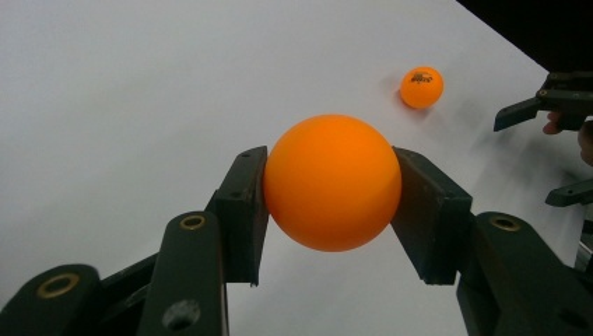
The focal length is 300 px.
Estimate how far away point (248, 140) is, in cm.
24.3
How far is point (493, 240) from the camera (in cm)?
6.5
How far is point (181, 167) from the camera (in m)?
0.218
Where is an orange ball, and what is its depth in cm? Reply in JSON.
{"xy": [332, 174], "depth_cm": 8.1}
